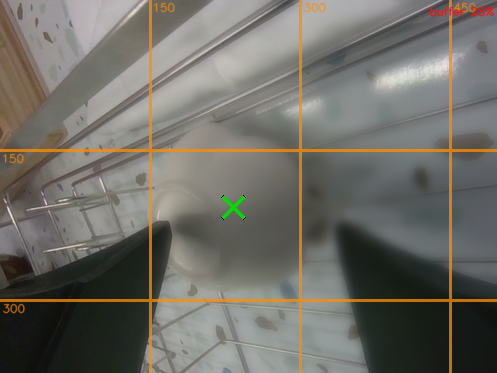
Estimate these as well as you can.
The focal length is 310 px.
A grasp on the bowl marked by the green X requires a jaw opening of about 3.1 inches.
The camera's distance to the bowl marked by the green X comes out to 5.3 inches.
